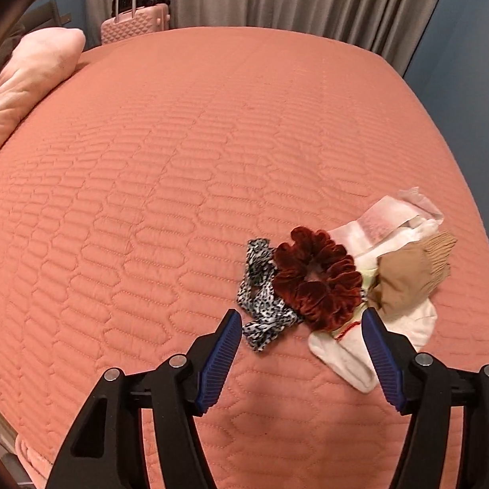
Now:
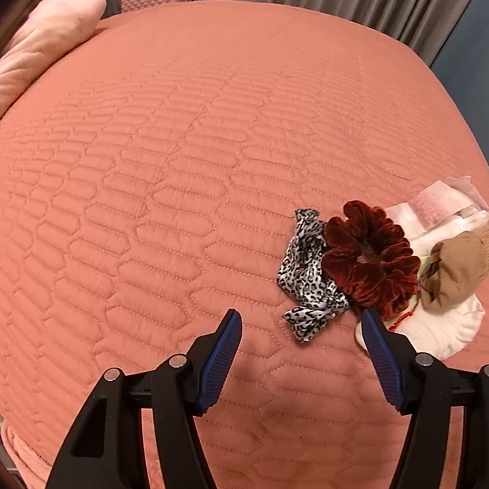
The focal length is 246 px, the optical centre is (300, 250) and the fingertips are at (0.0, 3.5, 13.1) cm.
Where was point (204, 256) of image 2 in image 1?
[179, 284]
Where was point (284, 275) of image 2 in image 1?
[241, 297]
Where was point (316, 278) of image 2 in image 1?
[269, 297]
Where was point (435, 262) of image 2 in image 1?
[378, 274]
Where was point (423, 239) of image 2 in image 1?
[371, 253]
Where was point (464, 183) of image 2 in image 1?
[413, 194]
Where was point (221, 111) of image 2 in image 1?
[190, 151]
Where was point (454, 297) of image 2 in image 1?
[398, 305]
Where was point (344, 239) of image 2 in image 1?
[289, 262]
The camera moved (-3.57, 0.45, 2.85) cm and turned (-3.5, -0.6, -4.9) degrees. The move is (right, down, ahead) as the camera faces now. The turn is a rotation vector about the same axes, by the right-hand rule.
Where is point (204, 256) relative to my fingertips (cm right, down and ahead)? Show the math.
Match in image 1: (179, 284)
Lens distortion: too large to triangulate
Depth ≈ 16.4 cm
Right of the camera ≈ -6.7 cm
Down from the camera ≈ 0.5 cm
Offset = (right, down, depth) - fingertips = (-6.7, 0.5, 16.4) - (0.0, 3.5, 13.1) = (-6.7, -3.0, 3.3) cm
Would the fingertips close on that exact spot? no
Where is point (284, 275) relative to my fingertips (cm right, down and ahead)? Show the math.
Match in image 1: (241, 297)
Lens distortion: small
With the camera's turn undone = (241, 297) rotated by (3.5, 0.6, 4.9) degrees = (241, 276)
Parallax in x = 241 - 284 = -43 px
Pixels from centre = 241 - 300 = -59 px
Depth = (focal length × move right - pixels from centre × move ahead) / parallax = (246 × (-3.57) - (-59) × 2.85) / (-43) = (-878.22 - (-168.15)) / (-43) = -710.07 / (-43) = 16.5 cm
Right of the camera = (x - centre x) × depth / focal length = (284 - 300) × 16.5 / 246 = -1.1 cm
Down from the camera = (y - centre y) × depth / focal length = (275 - 250) × 16.5 / 246 = 1.7 cm
Offset = (right, down, depth) - fingertips = (-1.1, 1.7, 16.5) - (0.0, 3.5, 13.1) = (-1.1, -1.8, 3.4) cm
Would the fingertips close on that exact spot? no
